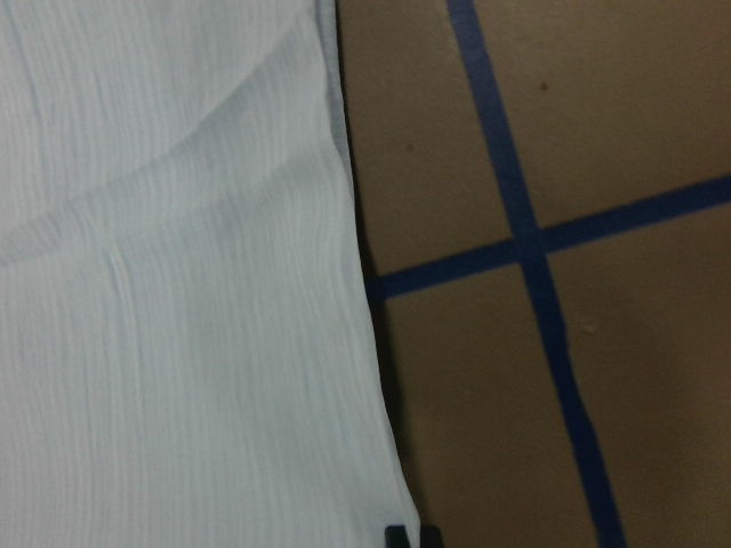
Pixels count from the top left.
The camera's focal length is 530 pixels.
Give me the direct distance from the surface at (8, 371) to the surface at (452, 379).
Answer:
8.4 inches
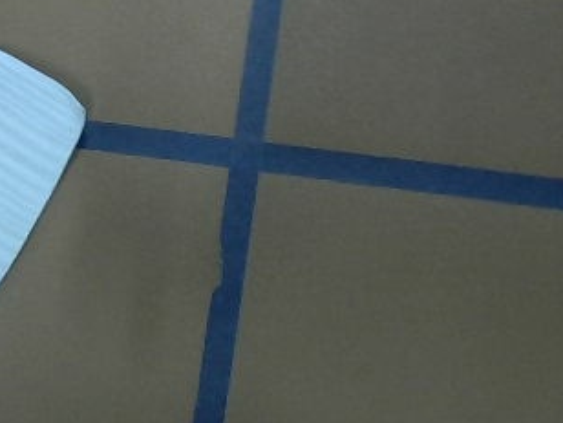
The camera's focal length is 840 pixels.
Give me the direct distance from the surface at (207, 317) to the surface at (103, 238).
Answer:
1.7 inches
